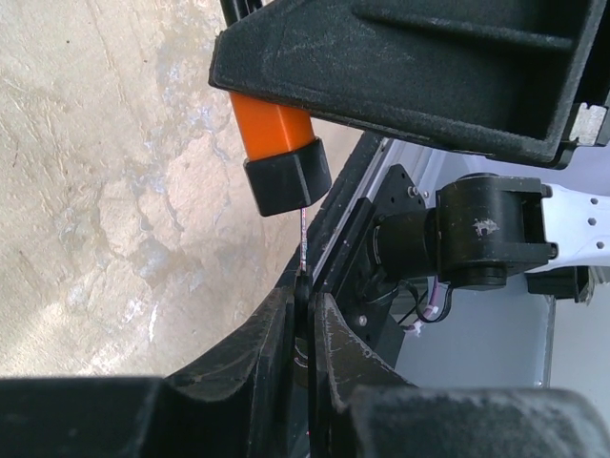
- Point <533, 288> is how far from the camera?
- I'd say 70.3 cm.
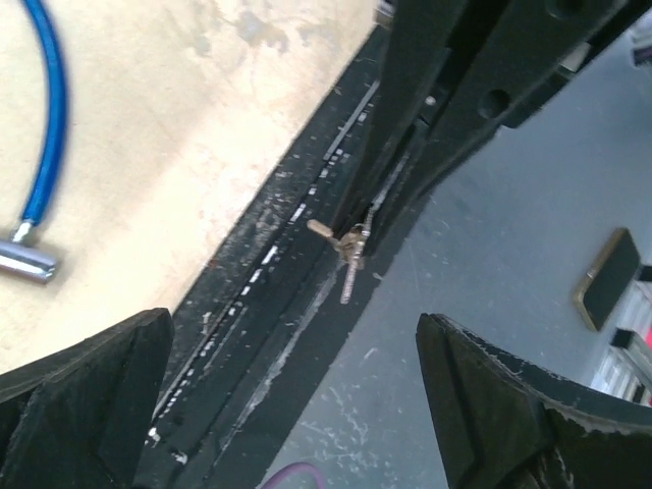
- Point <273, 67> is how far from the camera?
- I'd say 37.5 cm.
